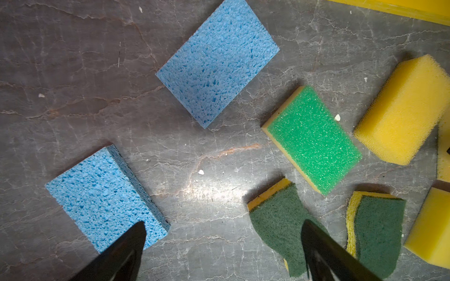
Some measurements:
Q: What's the z-distance of the dark green wavy sponge at pixel (280, 231) from the camera? In metres, please.
A: 0.20 meters
Q: How far apart are the fingertips and the blue sponge at pixel (104, 196)? In metres, please.
A: 0.15 meters
Q: how far is the dark green wavy sponge at pixel (280, 231) off the gripper centerline, left or right? In metres, please.
A: 0.07 meters right
